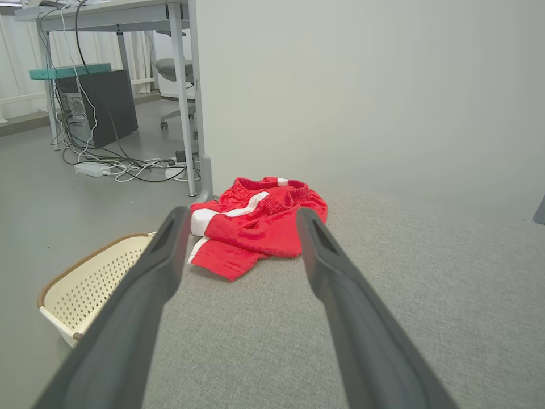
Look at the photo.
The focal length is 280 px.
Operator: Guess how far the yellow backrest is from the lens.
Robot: can't see any yellow backrest
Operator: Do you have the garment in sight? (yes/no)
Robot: yes
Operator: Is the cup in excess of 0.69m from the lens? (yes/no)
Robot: not in view
